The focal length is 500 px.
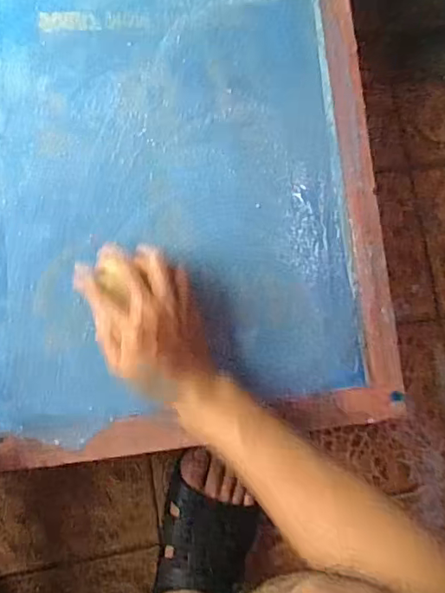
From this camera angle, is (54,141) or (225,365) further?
(225,365)

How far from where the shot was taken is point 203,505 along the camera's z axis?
0.605 m

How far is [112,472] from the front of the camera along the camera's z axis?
0.624 m

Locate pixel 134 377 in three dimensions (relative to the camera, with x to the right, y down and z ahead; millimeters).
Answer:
(-80, 69, 457)

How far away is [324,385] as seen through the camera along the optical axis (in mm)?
548

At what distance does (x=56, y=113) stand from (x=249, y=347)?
1.016 ft

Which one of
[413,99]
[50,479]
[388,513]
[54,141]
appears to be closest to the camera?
[388,513]

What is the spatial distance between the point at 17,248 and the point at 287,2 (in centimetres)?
40.0

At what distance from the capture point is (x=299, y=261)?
551 mm

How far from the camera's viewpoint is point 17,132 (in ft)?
1.507

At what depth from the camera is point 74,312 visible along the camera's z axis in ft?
1.600

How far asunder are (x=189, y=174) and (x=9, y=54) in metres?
0.225

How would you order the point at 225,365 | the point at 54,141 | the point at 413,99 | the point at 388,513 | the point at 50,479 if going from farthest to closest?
the point at 413,99 → the point at 50,479 → the point at 225,365 → the point at 54,141 → the point at 388,513

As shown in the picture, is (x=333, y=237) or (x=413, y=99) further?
(x=413, y=99)

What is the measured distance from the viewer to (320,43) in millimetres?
541

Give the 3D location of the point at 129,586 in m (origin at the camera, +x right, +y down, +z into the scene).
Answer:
(-0.110, 0.317, 0.617)

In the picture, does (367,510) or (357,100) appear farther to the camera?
(357,100)

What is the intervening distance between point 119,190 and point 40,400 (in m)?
0.219

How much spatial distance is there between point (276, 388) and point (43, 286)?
25.2cm

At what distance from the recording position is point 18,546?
1.938 ft

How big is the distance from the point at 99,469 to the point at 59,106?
42.4 cm

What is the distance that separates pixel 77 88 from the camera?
1.551 ft

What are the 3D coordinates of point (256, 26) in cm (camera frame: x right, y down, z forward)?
(3.9, -29.8, 52.1)
